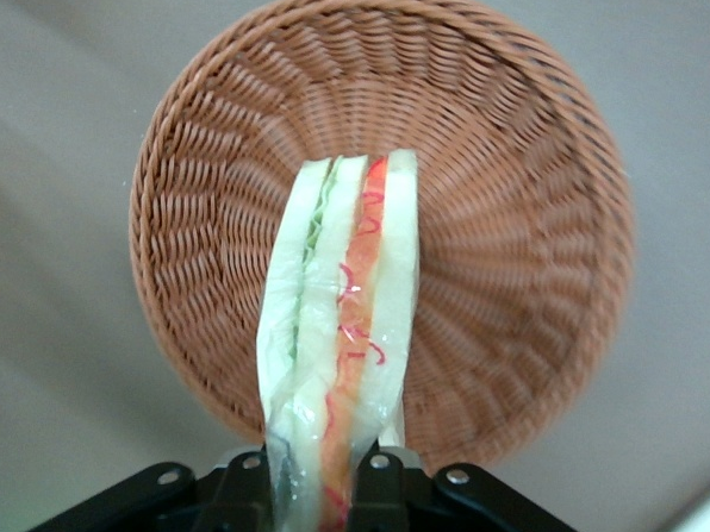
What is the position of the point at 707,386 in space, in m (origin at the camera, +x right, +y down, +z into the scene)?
(0.230, 0.079, 0.294)

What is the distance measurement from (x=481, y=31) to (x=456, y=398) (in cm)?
21.9

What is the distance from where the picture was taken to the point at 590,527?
329mm

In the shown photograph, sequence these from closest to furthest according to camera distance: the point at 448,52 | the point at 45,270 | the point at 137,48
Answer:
the point at 448,52 → the point at 137,48 → the point at 45,270

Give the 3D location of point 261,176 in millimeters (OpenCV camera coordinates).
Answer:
(-62, -60, 312)

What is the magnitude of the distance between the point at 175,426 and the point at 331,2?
0.336m

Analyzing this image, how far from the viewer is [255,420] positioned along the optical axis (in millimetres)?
310

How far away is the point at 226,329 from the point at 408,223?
0.202m

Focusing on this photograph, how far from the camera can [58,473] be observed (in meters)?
0.420

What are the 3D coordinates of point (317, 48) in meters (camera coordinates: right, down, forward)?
(-0.021, -0.125, 0.267)

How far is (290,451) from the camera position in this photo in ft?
0.447

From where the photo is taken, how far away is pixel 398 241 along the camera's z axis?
0.559ft

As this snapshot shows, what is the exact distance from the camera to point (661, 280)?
28.7 cm

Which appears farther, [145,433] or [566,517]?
[145,433]

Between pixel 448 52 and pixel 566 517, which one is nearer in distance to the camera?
pixel 448 52

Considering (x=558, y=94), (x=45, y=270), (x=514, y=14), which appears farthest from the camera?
(x=45, y=270)

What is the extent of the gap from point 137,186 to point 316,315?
0.189 m

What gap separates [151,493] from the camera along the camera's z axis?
0.102 metres

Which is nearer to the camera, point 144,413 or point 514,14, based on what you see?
point 514,14

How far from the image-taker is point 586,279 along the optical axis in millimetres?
253

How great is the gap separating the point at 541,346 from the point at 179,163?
0.251 meters

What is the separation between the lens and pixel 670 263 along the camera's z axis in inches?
11.18

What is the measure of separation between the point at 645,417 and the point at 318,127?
0.292 meters
